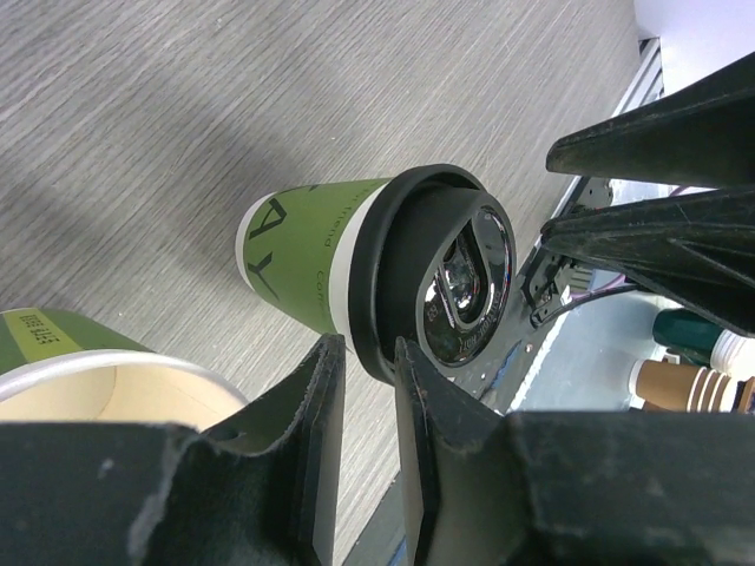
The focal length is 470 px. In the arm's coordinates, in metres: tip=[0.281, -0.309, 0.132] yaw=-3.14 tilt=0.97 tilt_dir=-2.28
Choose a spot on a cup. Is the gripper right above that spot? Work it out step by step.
Cup: at (373, 262)
Where the gripper would land: (355, 337)
Gap right in the picture ≈ 0.005 m
Gap up in the picture ≈ 0.025 m
Picture right, in the arm's axes = (cos(yaw), sin(yaw)) = (cos(-3.14), sin(-3.14)) = (-1.000, -0.002)
Picture up, in the arm's axes = (-sin(yaw), cos(yaw)) = (0.002, -1.000)
Move = gap right · picture right + gap up · picture up = 0.005 · (-1.000, -0.002) + 0.025 · (0.002, -1.000) = (-0.005, -0.025) m
New position = tip + move = (0.281, -0.309) + (-0.005, -0.025) = (0.276, -0.334) m
Distance to move = √((-0.005)² + (-0.025)²) = 0.025 m
Lined up (within 0.02 m)? 0.025 ≥ 0.02, so no
